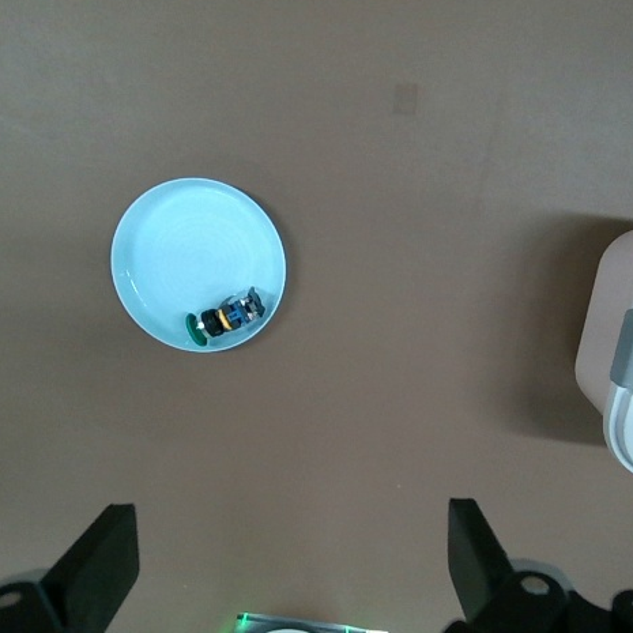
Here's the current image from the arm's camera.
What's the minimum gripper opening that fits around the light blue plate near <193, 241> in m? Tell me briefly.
0.186 m wide.

